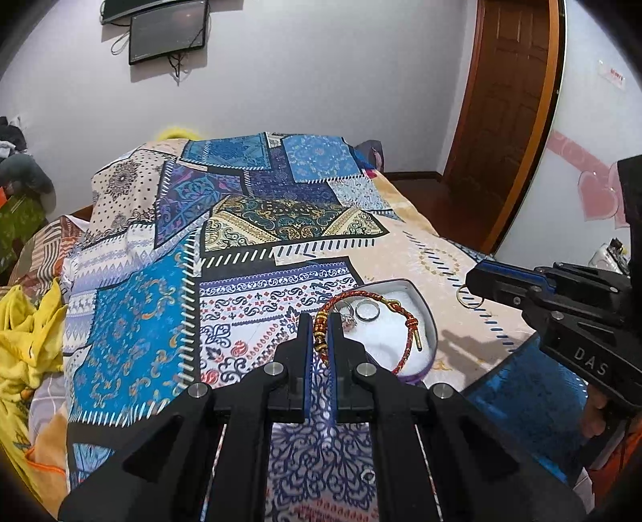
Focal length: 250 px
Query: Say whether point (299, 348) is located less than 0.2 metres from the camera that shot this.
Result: Yes.
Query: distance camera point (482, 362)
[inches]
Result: 6.8
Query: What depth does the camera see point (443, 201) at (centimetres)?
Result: 176.9
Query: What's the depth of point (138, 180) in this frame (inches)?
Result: 15.1
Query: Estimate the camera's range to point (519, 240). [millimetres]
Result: 916
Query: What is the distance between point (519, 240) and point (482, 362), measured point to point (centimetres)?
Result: 112.3
